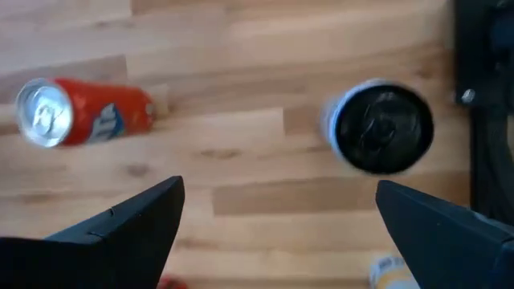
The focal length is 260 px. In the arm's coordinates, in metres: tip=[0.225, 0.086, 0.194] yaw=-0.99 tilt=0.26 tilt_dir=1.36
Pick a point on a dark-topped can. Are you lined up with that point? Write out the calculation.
Dark-topped can: at (379, 126)
Going straight down, the gripper lands at: (303, 130)
Error right in the picture ≈ 0.047 m
Error up in the picture ≈ 0.022 m
Picture right, in the arm's axes = (cos(yaw), sin(yaw)) = (cos(-0.99), sin(-0.99)) = (0.549, -0.836)
Picture up, in the arm's axes = (-sin(yaw), cos(yaw)) = (0.836, 0.549)
Move = error right × picture right + error up × picture up = 0.047 × (0.549, -0.836) + 0.022 × (0.836, 0.549) = (0.044, -0.027) m
New position = tip + move = (0.225, 0.086) + (0.044, -0.027) = (0.269, 0.059) m
Length of the move = √(0.044² + (-0.027)²) = 0.052 m
Lined up (within 0.02 m)? 0.052 ≥ 0.02, so no
